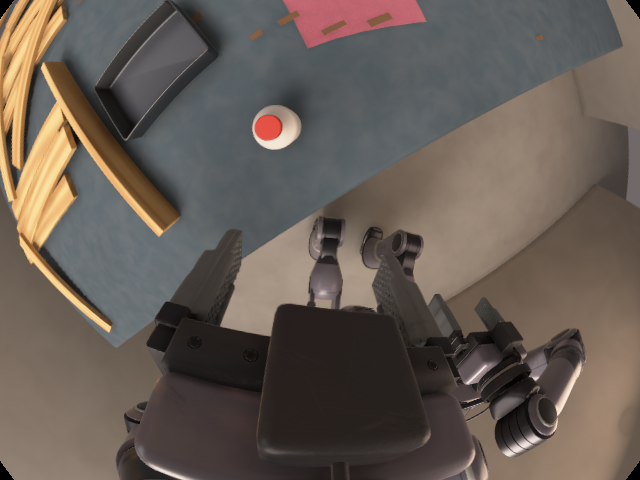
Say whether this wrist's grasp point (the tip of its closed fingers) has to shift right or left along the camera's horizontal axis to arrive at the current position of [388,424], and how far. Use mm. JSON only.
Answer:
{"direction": "right", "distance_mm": 18}

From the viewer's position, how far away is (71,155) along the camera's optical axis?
29.6 cm

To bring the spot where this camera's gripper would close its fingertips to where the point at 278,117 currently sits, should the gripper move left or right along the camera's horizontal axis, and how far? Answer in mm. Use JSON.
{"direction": "left", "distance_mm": 43}

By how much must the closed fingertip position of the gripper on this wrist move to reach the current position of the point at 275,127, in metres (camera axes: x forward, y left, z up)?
(0.073, 0.042, 0.135)

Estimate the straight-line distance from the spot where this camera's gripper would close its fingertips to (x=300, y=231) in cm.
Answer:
114.8

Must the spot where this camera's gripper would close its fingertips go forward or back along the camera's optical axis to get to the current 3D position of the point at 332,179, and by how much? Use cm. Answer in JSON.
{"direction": "forward", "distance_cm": 23.2}

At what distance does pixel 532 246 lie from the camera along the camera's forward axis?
4.426 ft

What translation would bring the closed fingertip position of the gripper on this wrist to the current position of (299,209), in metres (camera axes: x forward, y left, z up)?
(0.256, 0.031, 0.068)

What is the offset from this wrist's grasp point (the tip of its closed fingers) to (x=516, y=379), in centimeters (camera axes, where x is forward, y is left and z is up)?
(0.1, -22.0, -13.8)

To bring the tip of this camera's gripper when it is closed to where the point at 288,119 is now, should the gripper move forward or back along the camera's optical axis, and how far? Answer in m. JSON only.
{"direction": "forward", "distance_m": 0.100}

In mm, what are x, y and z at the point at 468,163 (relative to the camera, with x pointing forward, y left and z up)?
(1115, -856, 441)

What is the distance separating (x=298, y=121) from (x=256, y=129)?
0.276ft

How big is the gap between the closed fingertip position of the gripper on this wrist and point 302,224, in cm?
113.0

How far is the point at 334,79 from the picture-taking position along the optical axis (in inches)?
12.19

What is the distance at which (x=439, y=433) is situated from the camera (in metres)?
0.044

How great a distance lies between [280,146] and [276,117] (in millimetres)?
55

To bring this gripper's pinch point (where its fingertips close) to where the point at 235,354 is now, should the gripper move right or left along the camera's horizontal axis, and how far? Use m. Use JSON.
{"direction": "left", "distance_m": 0.019}

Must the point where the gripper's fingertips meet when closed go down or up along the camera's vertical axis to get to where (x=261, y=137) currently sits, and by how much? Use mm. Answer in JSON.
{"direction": "up", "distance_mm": 126}

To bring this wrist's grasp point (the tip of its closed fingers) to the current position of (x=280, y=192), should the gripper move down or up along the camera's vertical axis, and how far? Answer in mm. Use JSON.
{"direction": "up", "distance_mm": 96}

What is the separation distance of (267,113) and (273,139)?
4.4 centimetres
